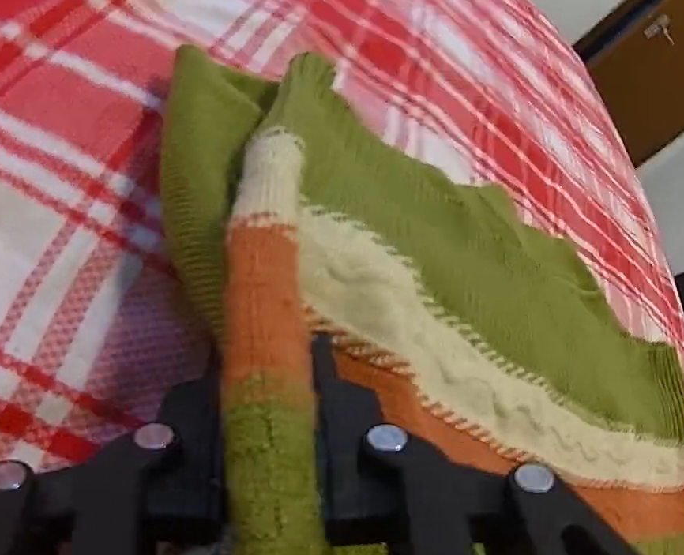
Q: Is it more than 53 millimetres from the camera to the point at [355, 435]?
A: Yep.
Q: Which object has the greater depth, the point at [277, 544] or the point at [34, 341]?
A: The point at [34, 341].
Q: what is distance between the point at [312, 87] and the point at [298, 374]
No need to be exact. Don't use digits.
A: One hundred twenty-one millimetres.
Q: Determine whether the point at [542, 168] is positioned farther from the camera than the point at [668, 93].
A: Nope.
